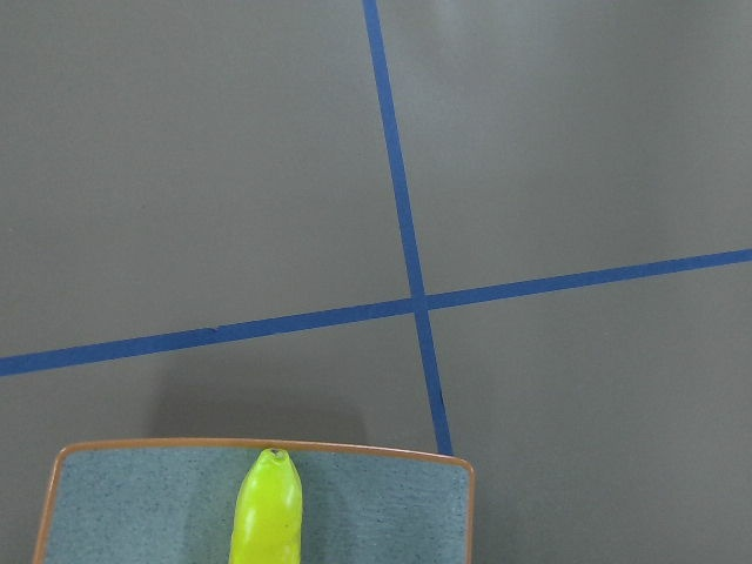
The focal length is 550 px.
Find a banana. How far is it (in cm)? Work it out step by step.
Position in the image: (270, 496)
Opposite edges: (237, 505), (302, 509)
Apparent size = √((302 - 237)² + (509 - 505)²) = 65 px
Real size ≈ 3.1 cm
Distance from the camera = focal length · real size / apparent size = 550 · 3.1 / 65 = 26.2 cm
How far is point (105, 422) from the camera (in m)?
0.312
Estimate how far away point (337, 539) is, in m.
0.294
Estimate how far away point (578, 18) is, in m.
0.440
